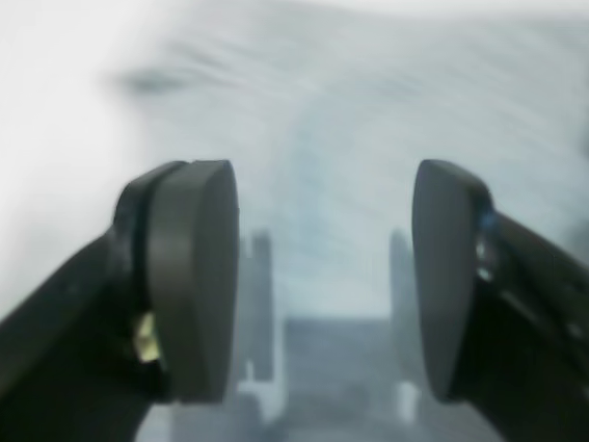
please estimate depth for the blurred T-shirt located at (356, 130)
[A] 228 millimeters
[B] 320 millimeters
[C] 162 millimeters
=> A
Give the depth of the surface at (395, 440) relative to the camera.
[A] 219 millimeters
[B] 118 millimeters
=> A
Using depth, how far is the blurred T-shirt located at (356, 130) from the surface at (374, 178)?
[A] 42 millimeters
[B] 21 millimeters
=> B
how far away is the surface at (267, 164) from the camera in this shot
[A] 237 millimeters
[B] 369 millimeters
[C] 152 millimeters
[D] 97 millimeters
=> A
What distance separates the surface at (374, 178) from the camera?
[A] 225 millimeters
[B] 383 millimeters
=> A
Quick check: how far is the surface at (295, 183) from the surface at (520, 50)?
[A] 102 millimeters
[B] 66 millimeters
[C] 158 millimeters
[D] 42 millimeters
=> A
